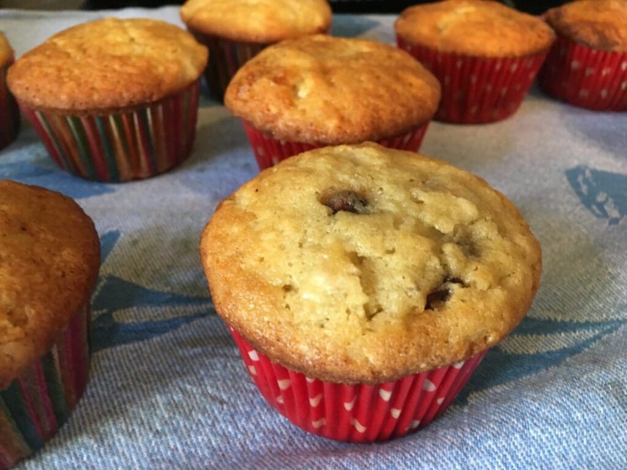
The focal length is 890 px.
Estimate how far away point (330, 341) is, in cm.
18.1
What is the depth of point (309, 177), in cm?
21.2
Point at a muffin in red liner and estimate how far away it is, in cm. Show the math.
Pixel: (366, 284)
Opposite edges: (213, 296), (539, 271)
Apparent size = √((539 - 213)² + (296 - 271)²) = 327 px
Real size ≈ 7.1 cm
Distance from the camera = focal length · real size / apparent size = 890 · 7.1 / 327 = 19.3 cm
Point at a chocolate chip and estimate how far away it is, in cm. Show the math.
Pixel: (346, 202)
Opposite edges: (322, 200), (367, 204)
Apparent size = √((367 - 322)² + (204 - 200)²) = 45 px
Real size ≈ 1.0 cm
Distance from the camera = focal length · real size / apparent size = 890 · 1.0 / 45 = 19.8 cm
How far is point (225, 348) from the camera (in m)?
0.225
